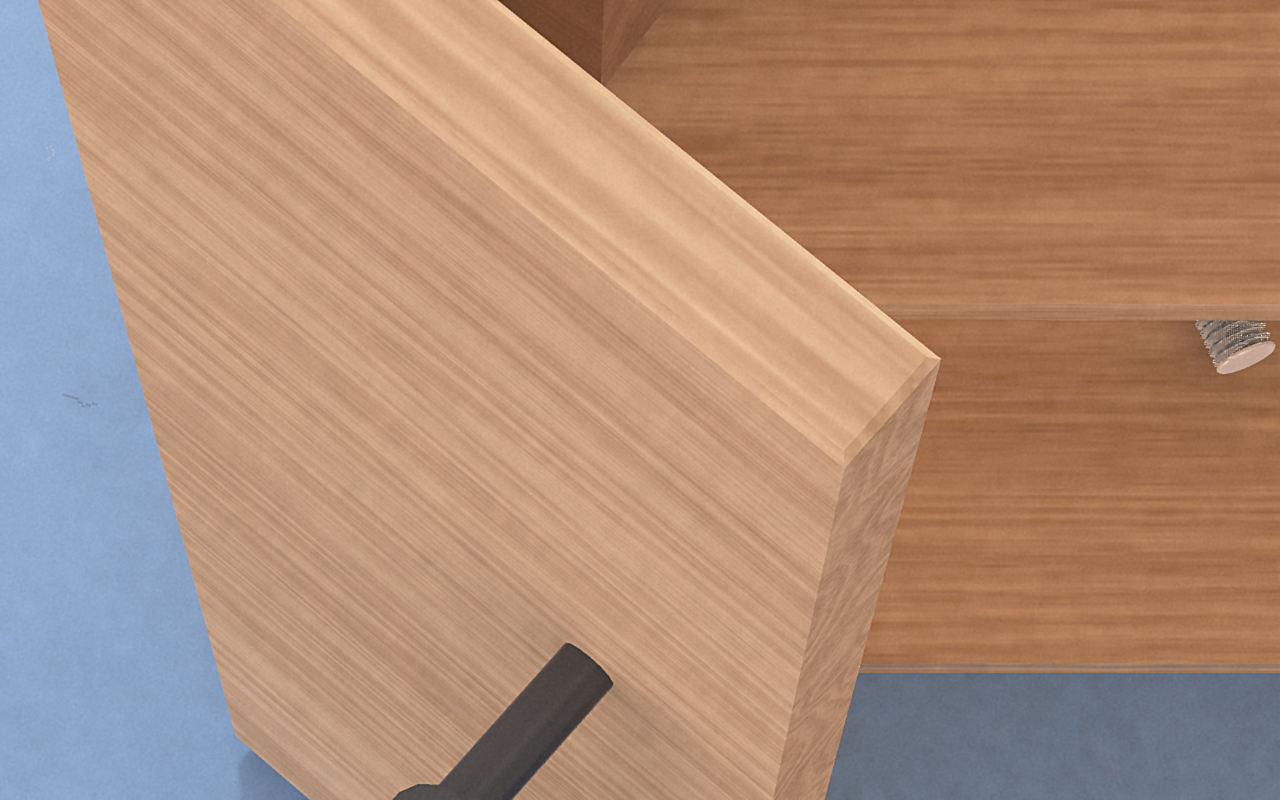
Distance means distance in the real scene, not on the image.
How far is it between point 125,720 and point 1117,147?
0.862ft

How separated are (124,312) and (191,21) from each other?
144 mm

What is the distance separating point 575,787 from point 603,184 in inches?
8.75

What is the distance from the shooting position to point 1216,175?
654 mm

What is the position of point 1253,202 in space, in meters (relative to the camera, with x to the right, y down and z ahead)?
(0.086, -0.028, 0.653)

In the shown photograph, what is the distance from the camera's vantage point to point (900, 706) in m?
0.85

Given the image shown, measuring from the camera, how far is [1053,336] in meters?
0.86

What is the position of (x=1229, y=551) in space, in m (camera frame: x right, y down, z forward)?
(0.107, 0.027, 0.848)

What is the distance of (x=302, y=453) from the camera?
0.60 meters

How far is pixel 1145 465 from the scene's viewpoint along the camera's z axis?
0.85m

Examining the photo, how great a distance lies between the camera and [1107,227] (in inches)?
25.66

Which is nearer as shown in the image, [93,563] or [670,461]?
[670,461]

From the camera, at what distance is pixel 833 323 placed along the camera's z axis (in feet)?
1.42

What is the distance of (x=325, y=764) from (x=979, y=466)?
139 mm

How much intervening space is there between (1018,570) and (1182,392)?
46mm

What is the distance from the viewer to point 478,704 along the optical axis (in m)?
0.65

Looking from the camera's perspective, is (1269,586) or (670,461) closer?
(670,461)

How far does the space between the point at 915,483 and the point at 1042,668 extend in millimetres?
41

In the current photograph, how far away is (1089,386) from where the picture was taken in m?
0.86

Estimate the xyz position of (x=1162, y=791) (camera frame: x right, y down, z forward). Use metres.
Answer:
(0.094, 0.070, 0.842)
